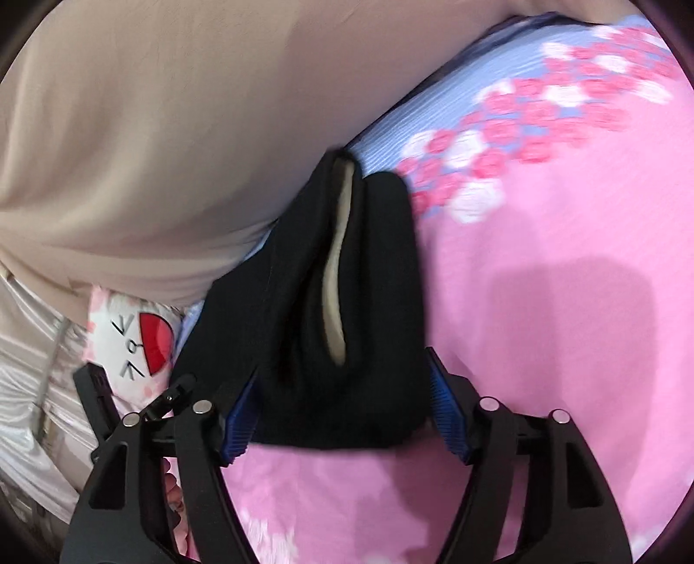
Okay, pixel (540, 154) versus pixel (243, 122): which one's closer to the camera?

pixel (540, 154)

How far does the camera sit from pixel (310, 117)? (Unit: cm) A rough figure will do.

21 cm

Is pixel (515, 132) nearer than 10 cm to the camera or not?

no

Along the viewing direction, how far away is pixel (494, 157)? (Unit: cm) A rough figure will do.

15 cm

what depth is pixel (219, 264) at
(Unit: cm) A rough figure will do.

45 cm

depth from camera for pixel (345, 297)
(Unit: cm) A rough figure will do.

11 cm

